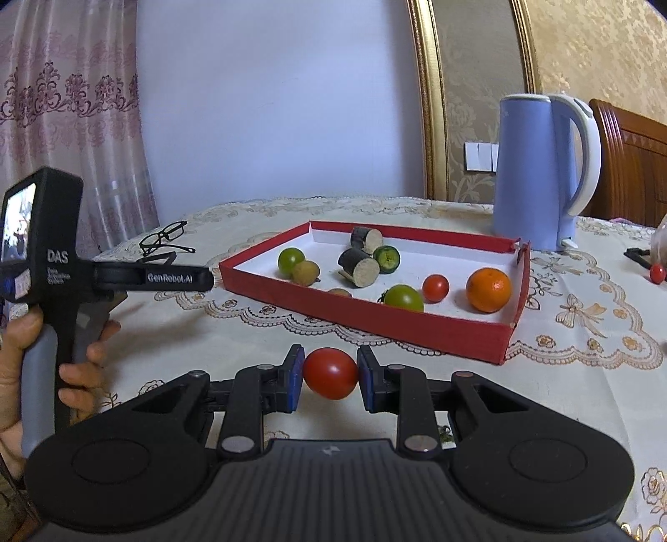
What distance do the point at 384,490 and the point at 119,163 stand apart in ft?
5.130

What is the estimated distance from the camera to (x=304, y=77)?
0.958m

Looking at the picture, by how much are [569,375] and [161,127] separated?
1562mm

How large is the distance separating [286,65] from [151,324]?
41.49 inches

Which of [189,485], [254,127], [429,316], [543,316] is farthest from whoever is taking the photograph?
[254,127]

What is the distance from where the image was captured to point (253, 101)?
1.032 m

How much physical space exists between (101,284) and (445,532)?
20.8cm

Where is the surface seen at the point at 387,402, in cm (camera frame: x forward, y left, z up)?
(9.3, -1.9, -4.0)

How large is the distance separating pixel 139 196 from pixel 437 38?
4.668 feet

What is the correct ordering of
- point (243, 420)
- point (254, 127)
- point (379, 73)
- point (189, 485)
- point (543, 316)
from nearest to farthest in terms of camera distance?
point (189, 485) < point (243, 420) < point (543, 316) < point (379, 73) < point (254, 127)

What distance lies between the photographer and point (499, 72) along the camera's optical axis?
0.716m

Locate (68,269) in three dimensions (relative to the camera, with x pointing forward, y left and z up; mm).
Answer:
(139, 155, 5)

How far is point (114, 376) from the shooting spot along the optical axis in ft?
0.740

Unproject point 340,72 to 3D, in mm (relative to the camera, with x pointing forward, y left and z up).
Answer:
(923, -40, 719)

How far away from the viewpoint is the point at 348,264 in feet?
1.083

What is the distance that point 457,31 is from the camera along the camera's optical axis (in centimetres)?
69.7

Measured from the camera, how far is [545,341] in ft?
0.690

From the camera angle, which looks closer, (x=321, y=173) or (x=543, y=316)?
(x=543, y=316)

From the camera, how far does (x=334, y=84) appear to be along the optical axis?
94.8 centimetres

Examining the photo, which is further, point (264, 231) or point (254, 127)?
point (254, 127)

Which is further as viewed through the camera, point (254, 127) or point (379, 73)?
point (254, 127)

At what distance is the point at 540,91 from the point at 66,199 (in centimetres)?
113.8

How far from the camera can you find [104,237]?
1117mm
